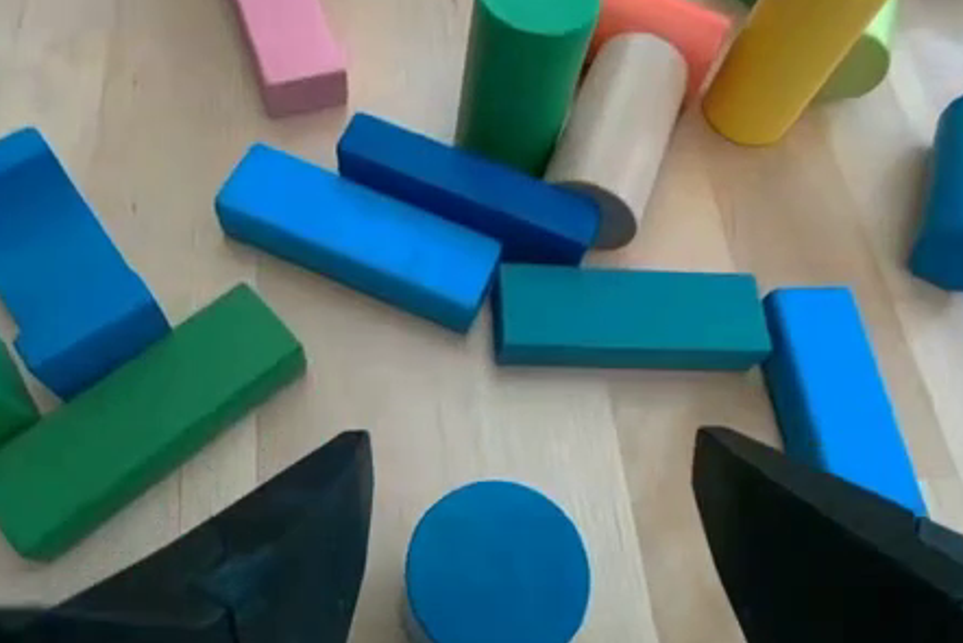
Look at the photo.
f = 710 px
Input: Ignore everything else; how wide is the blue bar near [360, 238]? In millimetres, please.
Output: ~25 millimetres
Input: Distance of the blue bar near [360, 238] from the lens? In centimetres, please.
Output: ~18.5 centimetres
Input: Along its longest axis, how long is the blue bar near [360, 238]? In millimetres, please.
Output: ~74 millimetres
